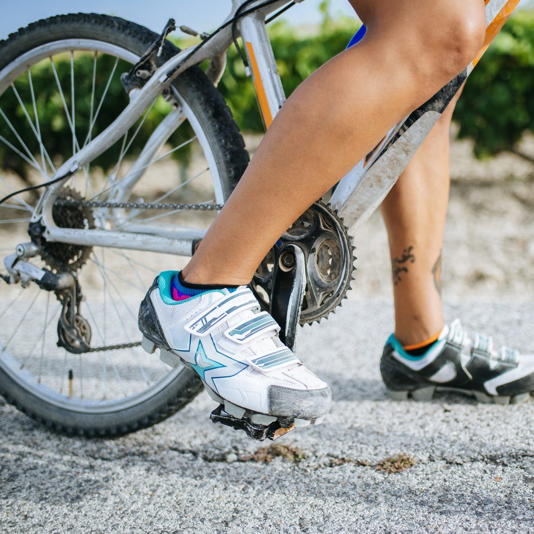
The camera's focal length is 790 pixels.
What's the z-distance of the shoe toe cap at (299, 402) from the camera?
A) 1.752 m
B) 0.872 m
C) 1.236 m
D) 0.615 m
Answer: B) 0.872 m
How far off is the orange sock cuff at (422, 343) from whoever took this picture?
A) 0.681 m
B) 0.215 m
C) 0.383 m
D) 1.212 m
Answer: D) 1.212 m
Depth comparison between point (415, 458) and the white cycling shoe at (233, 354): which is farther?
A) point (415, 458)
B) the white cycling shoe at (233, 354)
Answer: A) point (415, 458)
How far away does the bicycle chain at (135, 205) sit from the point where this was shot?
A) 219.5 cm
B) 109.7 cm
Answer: B) 109.7 cm
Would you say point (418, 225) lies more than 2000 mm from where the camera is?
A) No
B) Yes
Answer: A) No
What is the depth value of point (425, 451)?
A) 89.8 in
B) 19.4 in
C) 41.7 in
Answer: C) 41.7 in
